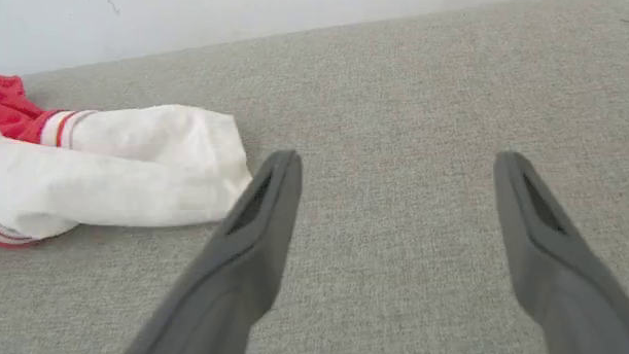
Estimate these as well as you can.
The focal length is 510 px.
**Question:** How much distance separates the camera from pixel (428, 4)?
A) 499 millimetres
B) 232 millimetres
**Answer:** A

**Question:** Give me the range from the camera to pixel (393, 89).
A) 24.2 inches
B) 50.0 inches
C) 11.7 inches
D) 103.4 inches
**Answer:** C

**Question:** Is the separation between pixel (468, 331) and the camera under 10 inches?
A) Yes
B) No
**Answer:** A

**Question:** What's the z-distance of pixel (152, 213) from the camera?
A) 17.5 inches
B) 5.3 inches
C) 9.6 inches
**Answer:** C

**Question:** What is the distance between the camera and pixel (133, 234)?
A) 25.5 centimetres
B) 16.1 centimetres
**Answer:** A

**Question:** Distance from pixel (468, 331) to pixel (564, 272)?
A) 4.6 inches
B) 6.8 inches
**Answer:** A

